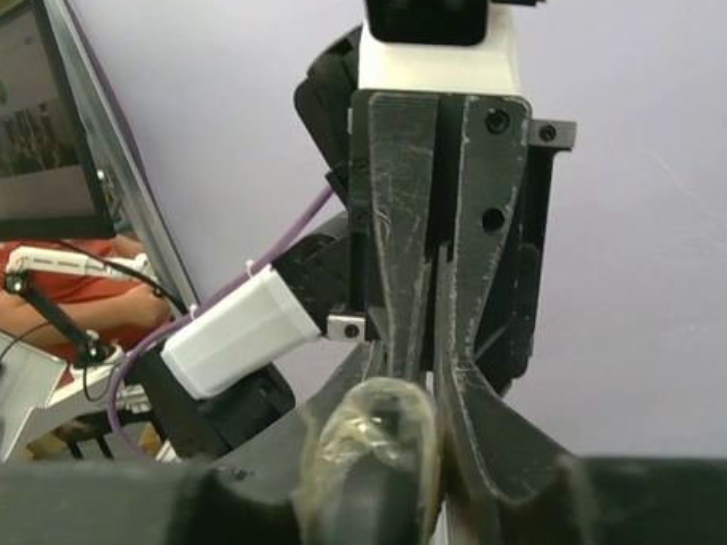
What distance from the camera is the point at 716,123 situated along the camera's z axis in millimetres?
618

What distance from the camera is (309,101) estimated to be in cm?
30.7

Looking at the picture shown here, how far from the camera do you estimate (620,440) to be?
0.794 meters

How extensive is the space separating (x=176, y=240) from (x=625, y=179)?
0.504 meters

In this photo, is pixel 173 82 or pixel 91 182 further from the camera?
pixel 173 82

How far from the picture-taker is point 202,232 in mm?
724

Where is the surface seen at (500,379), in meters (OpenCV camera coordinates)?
(0.050, 0.039, 0.221)

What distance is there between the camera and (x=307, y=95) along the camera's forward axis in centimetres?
30.6

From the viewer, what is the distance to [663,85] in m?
0.612

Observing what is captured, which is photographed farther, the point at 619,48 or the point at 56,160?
the point at 619,48

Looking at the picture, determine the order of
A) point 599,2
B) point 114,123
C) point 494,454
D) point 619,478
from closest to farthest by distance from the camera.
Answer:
point 619,478
point 494,454
point 599,2
point 114,123

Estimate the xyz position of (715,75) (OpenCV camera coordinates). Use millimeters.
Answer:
(353, -198, 600)

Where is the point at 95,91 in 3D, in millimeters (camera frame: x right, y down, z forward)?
(-258, -174, 631)

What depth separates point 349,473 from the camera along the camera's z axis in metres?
0.077

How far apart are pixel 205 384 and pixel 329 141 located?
8.08 inches

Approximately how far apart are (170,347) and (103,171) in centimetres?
31.2

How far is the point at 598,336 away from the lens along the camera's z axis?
0.737 m

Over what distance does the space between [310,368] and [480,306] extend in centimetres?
62.3

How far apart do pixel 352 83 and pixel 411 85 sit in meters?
0.073

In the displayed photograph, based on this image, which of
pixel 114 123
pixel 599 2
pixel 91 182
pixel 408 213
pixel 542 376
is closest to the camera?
pixel 408 213

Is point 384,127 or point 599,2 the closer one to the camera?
point 384,127

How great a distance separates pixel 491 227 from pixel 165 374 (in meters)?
0.317

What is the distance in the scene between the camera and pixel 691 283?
2.273 ft
